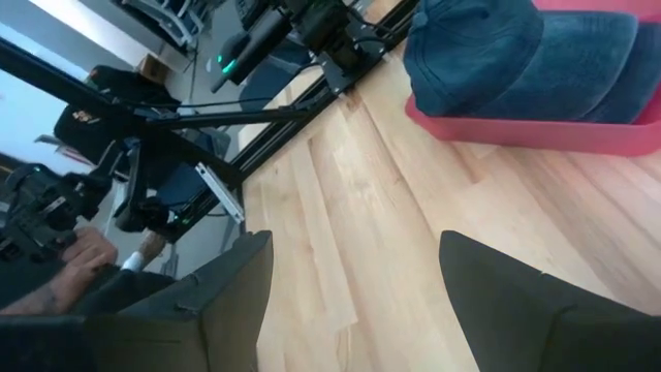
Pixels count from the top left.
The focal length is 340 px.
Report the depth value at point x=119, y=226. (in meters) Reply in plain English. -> Along the camera's viewing axis, point x=119, y=226 is 0.753 m out.
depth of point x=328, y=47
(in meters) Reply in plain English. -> The depth of point x=328, y=47 is 0.607 m.
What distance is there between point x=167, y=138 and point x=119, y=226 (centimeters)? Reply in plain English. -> From point x=167, y=138 to point x=119, y=226 it is 26.2 cm.
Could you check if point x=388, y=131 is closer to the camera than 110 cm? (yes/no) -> Yes.
